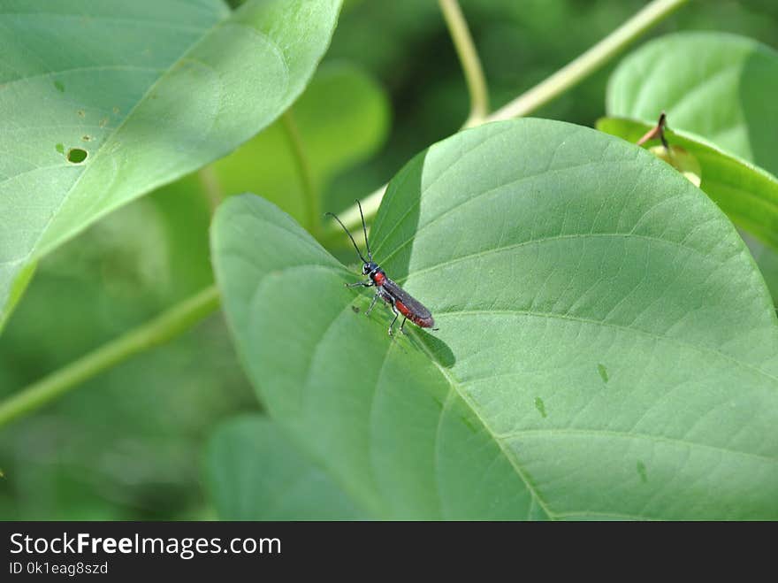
Estimate depth: the green leaf at pixel column 269, row 477.
0.201 m.
Camera-to-insect range?
0.144 m.
please estimate depth for the plant stem at pixel column 302, row 172
0.188 m.
So how far away from us is the spot at column 315, row 491 in this picture?
0.195 m.
dist the plant stem at pixel column 302, row 172 to the insect at pixel column 388, row 286?
0.049 m.
How far from the camera would you say the spot at column 7, row 97 is?
0.141 m.
Quick one: depth of the spot at column 447, row 455?
0.125 m.
What is the distance between the camera and the spot at column 274, row 320?
0.118 m.
